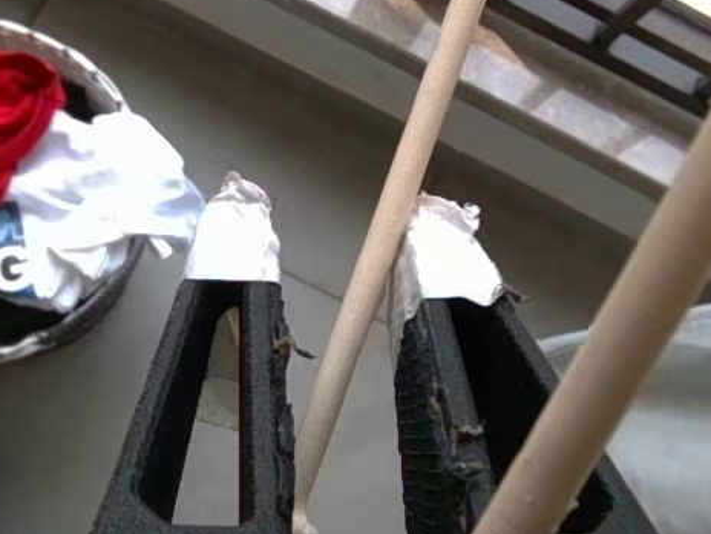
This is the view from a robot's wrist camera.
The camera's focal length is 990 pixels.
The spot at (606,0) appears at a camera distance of 45.3 inches.
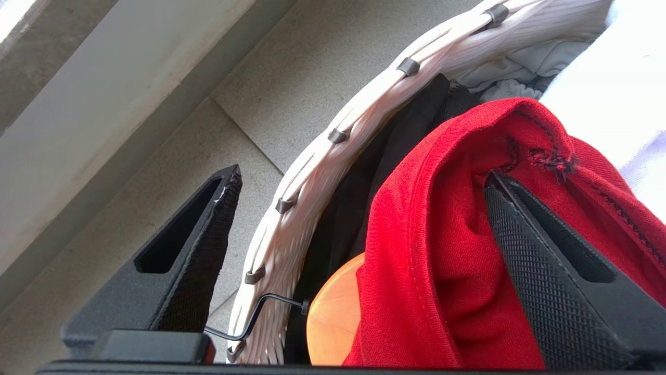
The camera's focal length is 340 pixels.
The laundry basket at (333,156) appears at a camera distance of 6.3 inches.
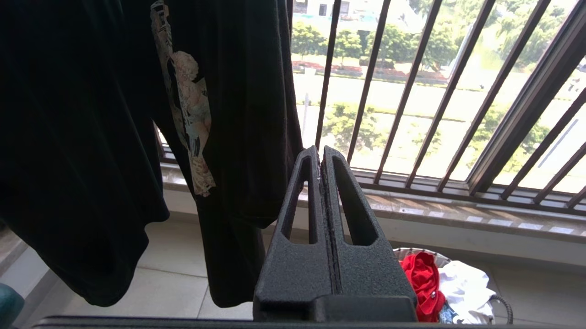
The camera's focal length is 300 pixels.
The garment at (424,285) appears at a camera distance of 32.0 inches.
